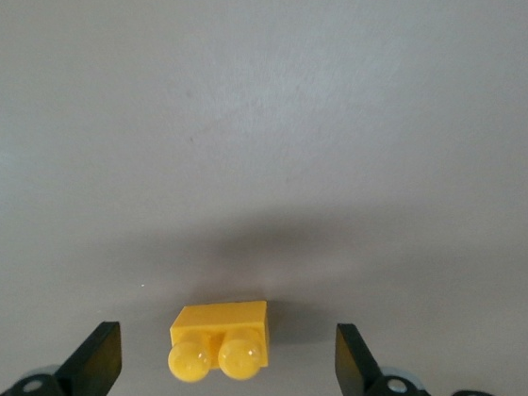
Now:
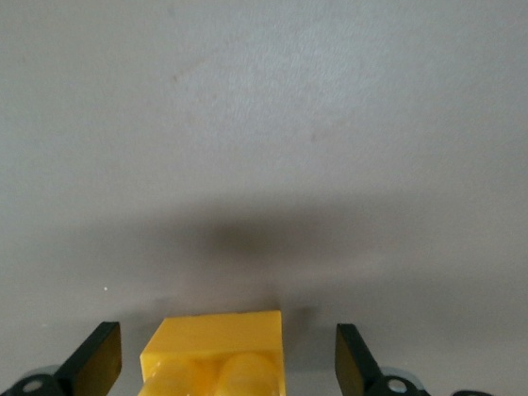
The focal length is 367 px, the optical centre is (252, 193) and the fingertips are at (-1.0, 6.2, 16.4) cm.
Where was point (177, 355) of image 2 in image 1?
[194, 329]
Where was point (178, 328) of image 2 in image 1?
[194, 312]
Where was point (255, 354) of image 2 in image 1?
[247, 327]
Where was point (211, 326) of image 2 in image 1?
[217, 311]
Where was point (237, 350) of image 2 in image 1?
[234, 325]
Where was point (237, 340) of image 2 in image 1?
[234, 320]
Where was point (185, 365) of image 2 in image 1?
[199, 335]
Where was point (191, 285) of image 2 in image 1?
[203, 282]
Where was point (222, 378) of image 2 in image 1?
[223, 343]
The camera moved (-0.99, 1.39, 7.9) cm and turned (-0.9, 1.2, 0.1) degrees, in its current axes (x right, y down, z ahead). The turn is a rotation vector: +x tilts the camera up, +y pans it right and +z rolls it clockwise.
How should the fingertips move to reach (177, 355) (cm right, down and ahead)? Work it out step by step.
Match in image 1: (194, 329)
Lens distortion: small
Corrected for the turn = (194, 329) rotated by (0.9, -1.2, -0.1) degrees = (187, 323)
Parallax in y = 323 − 355 = -32 px
Pixels from centre = 323 − 193 = 130 px
Depth = (focal length × move down − pixels from centre × move ahead) / parallax = (367 × 1.39 − 130 × 7.9) / (-32) = (510.13 − 1027) / (-32) = -516.87 / (-32) = 16.2 cm
Right of the camera = (x − centre x) × depth / focal length = (177 − 252) × 16.2 / 367 = -3.3 cm
Down from the camera = (y − centre y) × depth / focal length = (355 − 193) × 16.2 / 367 = 7.2 cm
Offset = (right, down, depth) − fingertips = (-3.3, 7.2, 16.2) − (-1.0, 6.2, 16.4) = (-2.3, 1.0, -0.2) cm
Would closing now pinch that exact spot? maybe
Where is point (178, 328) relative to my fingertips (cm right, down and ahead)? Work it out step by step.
Match in image 1: (194, 312)
Lens distortion: small
Corrected for the turn = (194, 312) rotated by (0.9, -1.2, -0.1) degrees = (187, 306)
Parallax in y = 306 − 328 = -22 px
Pixels from centre = 306 − 193 = 113 px
Depth = (focal length × move down − pixels from centre × move ahead) / parallax = (367 × 1.39 − 113 × 7.9) / (-22) = (510.13 − 892.7) / (-22) = -382.57 / (-22) = 17.4 cm
Right of the camera = (x − centre x) × depth / focal length = (178 − 252) × 17.4 / 367 = -3.5 cm
Down from the camera = (y − centre y) × depth / focal length = (328 − 193) × 17.4 / 367 = 6.4 cm
Offset = (right, down, depth) − fingertips = (-3.5, 6.4, 17.4) − (-1.0, 6.2, 16.4) = (-2.5, 0.2, 1.0) cm
Would closing now pinch that exact spot? maybe
